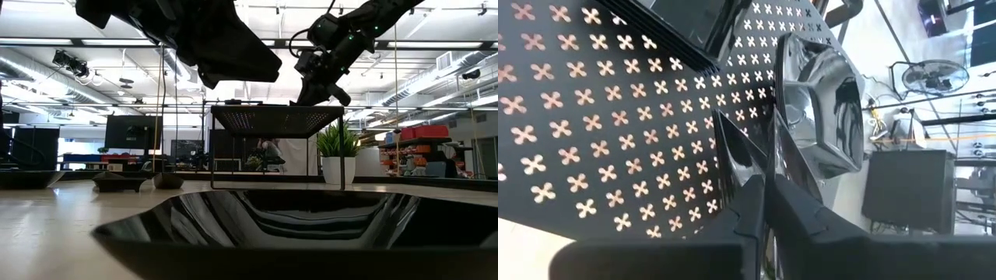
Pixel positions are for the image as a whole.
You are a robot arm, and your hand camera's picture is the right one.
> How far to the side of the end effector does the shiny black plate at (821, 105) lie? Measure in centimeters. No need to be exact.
4 centimeters right
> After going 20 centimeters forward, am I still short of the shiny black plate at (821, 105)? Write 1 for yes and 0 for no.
0
